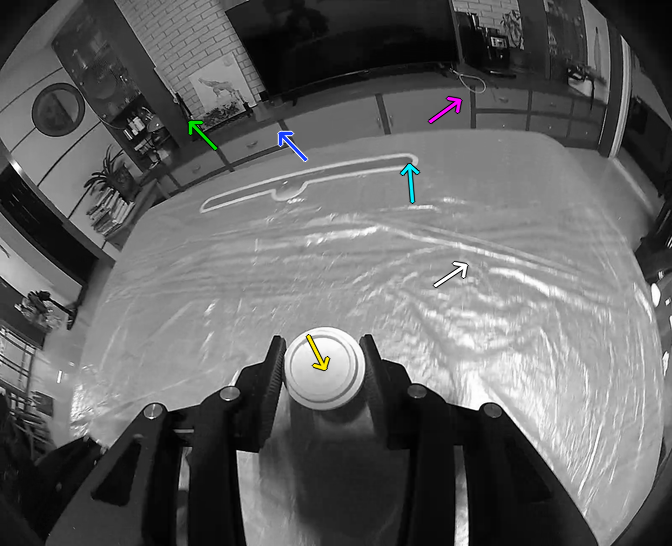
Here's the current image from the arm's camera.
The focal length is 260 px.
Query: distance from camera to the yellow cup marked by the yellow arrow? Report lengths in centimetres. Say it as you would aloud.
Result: Eleven centimetres
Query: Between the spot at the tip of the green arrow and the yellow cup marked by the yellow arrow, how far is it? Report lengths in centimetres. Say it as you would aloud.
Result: Two hundred seventeen centimetres
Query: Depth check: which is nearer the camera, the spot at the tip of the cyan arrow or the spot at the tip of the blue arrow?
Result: The spot at the tip of the cyan arrow
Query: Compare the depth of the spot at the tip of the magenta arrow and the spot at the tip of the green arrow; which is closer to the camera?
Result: The spot at the tip of the magenta arrow
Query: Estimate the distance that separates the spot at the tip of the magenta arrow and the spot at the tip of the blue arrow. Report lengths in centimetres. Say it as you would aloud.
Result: One hundred eleven centimetres
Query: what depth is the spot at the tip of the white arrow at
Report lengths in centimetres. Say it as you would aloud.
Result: Sixteen centimetres
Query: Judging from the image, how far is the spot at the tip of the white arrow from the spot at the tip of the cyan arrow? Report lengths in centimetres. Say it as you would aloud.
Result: Thirteen centimetres
